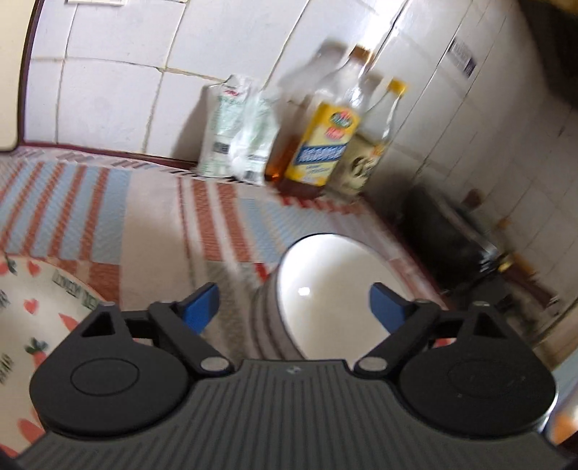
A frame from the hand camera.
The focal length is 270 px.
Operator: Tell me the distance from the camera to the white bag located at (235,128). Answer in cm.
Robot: approximately 35.3cm
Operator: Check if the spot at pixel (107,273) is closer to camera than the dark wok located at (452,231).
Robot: yep
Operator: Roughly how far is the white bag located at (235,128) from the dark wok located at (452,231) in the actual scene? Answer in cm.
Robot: approximately 41.7cm
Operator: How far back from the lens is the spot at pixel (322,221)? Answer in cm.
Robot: approximately 42.2cm
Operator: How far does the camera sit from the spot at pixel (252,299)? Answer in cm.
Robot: approximately 25.6cm
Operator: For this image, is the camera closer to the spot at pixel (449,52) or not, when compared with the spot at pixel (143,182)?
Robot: nope
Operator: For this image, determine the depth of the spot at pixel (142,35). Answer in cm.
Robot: approximately 23.9cm
